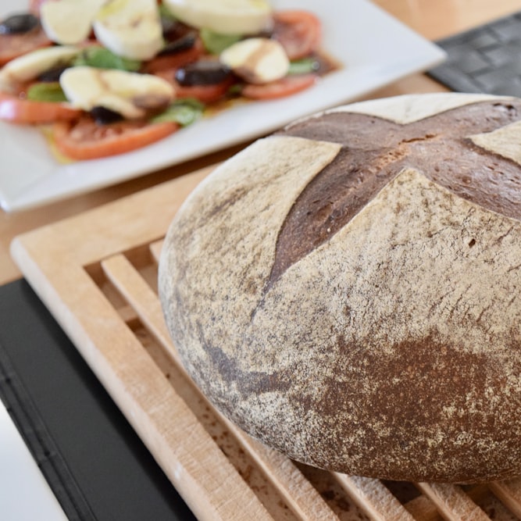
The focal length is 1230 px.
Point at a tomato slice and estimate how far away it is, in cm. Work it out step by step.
Pixel: (108, 137)
Endpoints: (55, 141), (178, 127)
Apparent size = √((178 − 55)² + (141 − 127)²) = 124 px
True size ≈ 7.4 cm
Depth = focal length × true size ÷ apparent size = 1230 × 7.4 ÷ 124 = 73.4 cm
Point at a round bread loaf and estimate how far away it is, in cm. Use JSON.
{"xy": [425, 289], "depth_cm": 49.7}
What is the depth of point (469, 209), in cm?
51.3
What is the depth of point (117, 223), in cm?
66.8
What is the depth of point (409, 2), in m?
0.934
